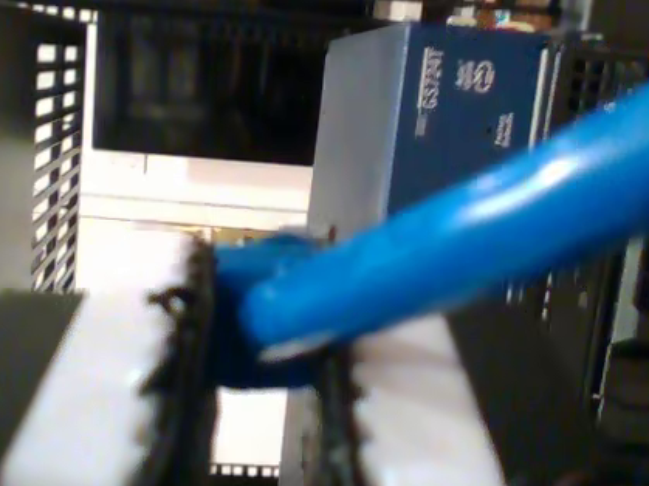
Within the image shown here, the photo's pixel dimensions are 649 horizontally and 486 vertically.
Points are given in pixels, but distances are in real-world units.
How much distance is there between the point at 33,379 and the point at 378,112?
0.26 meters

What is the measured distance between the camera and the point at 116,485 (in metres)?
0.07

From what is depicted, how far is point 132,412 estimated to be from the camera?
7.4 cm

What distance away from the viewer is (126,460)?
68mm

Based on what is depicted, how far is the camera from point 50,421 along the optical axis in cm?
7.2

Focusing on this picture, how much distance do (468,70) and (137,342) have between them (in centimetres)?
23.4

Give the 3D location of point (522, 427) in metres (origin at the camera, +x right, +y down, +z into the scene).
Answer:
(0.015, 0.014, 0.074)

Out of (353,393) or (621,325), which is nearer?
(353,393)

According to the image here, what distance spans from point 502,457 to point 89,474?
0.099 ft

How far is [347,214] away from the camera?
368mm

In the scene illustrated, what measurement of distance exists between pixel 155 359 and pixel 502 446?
0.098 feet

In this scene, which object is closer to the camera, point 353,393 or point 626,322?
point 353,393

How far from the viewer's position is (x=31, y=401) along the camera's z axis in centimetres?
7.4

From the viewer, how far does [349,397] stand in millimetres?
78

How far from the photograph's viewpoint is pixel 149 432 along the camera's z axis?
0.234ft

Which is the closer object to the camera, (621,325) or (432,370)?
(432,370)

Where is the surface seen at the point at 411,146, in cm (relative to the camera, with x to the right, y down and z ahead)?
(2.8, -3.1, 30.4)

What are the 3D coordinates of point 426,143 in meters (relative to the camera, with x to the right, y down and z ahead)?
(0.033, -0.032, 0.304)

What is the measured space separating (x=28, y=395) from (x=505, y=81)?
0.25 metres

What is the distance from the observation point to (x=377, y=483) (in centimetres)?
6.8
